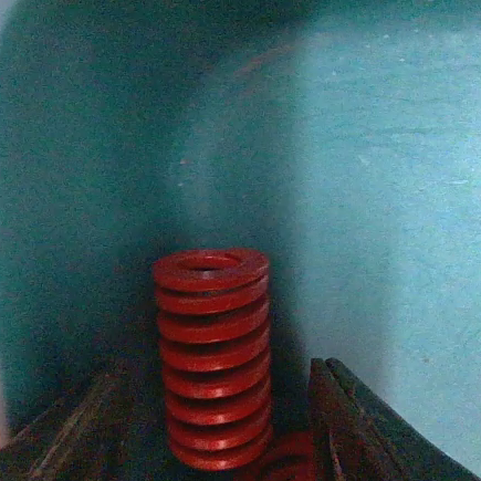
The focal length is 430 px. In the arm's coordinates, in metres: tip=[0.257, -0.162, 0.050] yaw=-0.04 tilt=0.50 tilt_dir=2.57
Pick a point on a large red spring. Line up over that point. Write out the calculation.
Large red spring: at (211, 354)
Going straight down, the gripper lands at: (231, 362)
Offset right in the picture ≈ -0.004 m
Offset up in the picture ≈ 0.002 m
Picture right, in the arm's axes = (cos(yaw), sin(yaw)) = (cos(-0.04), sin(-0.04)) = (0.999, -0.040)
Picture up, in the arm's axes = (-sin(yaw), cos(yaw)) = (0.040, 0.999)
Move = offset right * picture right + offset up * picture up = -0.004 * (0.999, -0.040) + 0.002 * (0.040, 0.999) = (-0.004, 0.002) m
Goal = tip + move = (0.257, -0.162) + (-0.004, 0.002) = (0.253, -0.160) m
Distance to move = sqrt((-0.004)^2 + 0.002^2) = 0.004 m
Lined up before the move (within 0.02 m)? 0.004 < 0.02, so yes
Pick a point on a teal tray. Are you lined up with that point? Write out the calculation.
Teal tray: at (428, 178)
Going straight down, the gripper lands at: (231, 362)
Offset right in the picture ≈ 0.038 m
Offset up in the picture ≈ 0.043 m
Picture right, in the arm's axes = (cos(yaw), sin(yaw)) = (cos(-0.04), sin(-0.04)) = (0.999, -0.040)
Picture up, in the arm's axes = (-sin(yaw), cos(yaw)) = (0.040, 0.999)
Move = offset right * picture right + offset up * picture up = 0.038 * (0.999, -0.040) + 0.043 * (0.040, 0.999) = (0.040, 0.041) m
Goal = tip + move = (0.257, -0.162) + (0.040, 0.041) = (0.297, -0.121) m
Distance to move = sqrt(0.040^2 + 0.041^2) = 0.057 m
Lined up (within 0.02 m)? 0.057 >= 0.02, so no
